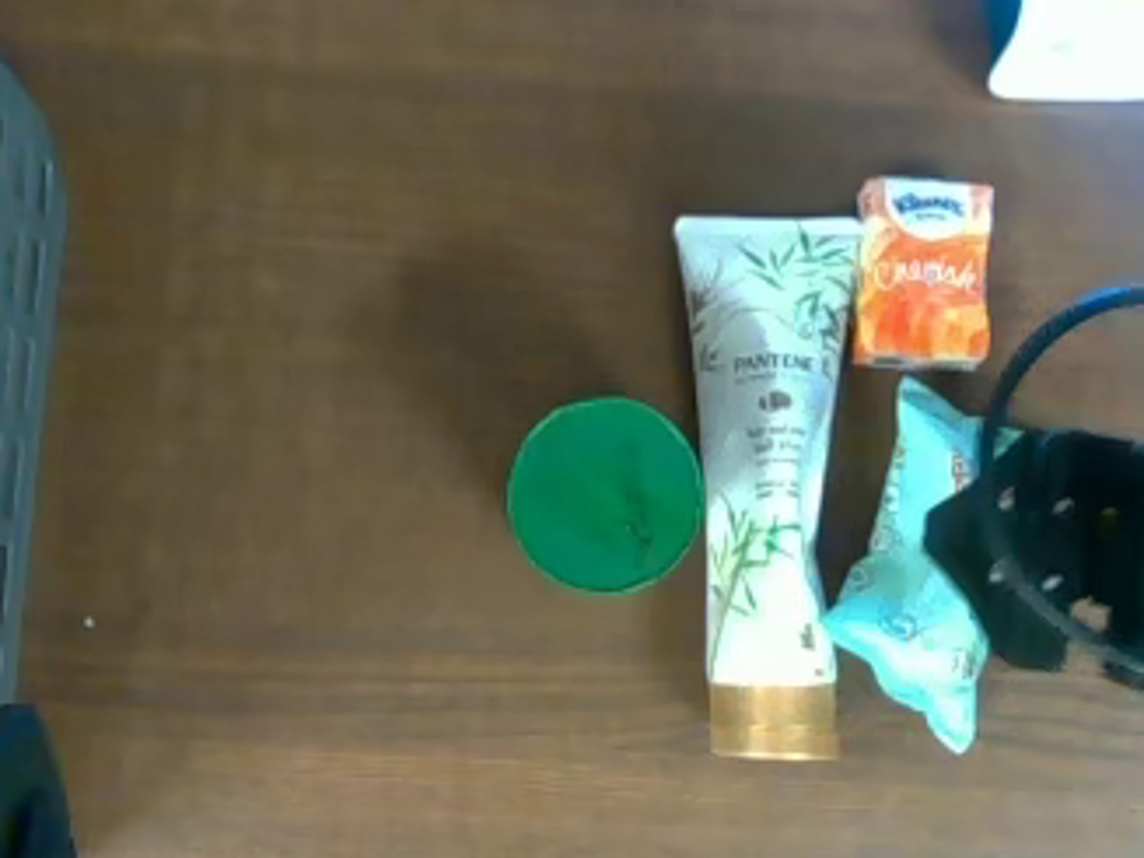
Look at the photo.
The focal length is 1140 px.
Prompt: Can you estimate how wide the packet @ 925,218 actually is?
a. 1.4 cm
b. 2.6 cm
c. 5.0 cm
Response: c.

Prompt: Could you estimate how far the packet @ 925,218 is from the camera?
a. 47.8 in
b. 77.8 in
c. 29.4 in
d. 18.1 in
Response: d.

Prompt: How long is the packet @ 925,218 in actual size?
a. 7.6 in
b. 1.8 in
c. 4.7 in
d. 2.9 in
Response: d.

